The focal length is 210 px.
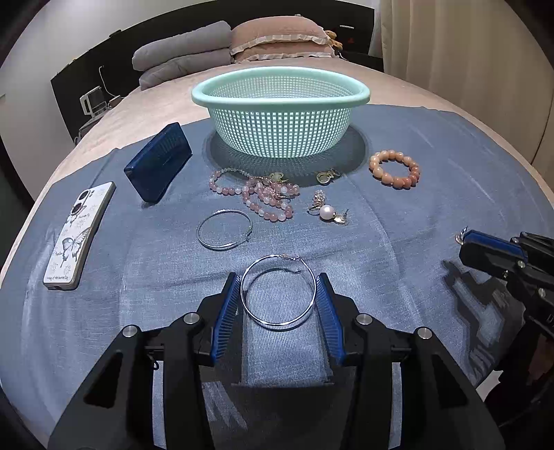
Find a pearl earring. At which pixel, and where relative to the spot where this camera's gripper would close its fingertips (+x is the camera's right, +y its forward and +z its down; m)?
(327,212), offset (0.041, 0.035, -0.045)

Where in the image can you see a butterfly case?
[78,235]

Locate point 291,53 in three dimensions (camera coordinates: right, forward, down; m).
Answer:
(0.095, 1.055, -1.120)

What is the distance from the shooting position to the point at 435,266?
134 mm

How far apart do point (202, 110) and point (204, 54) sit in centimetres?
99.7

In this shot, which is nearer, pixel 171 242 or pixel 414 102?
pixel 171 242

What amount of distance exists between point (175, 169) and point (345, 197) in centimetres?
19.0

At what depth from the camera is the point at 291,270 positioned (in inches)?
5.67

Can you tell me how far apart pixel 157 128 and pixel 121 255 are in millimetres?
301

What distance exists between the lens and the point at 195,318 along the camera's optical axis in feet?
0.25

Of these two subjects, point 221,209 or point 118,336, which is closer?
point 118,336

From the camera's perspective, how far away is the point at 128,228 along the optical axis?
18.3cm

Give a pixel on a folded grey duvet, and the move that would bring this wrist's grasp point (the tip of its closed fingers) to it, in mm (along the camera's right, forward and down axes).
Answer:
(184,52), offset (-544, 727, -1056)

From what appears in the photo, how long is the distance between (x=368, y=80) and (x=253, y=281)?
2.464 ft

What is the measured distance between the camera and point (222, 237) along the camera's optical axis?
0.17 meters

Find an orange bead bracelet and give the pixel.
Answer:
(395, 169)

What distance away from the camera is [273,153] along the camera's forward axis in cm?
21.0

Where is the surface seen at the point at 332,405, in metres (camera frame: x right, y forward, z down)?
(0.032, 0.086, 0.102)

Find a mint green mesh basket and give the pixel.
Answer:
(280, 95)

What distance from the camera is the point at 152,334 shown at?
2.69 inches

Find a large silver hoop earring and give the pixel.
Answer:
(278,291)

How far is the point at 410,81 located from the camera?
3.521ft
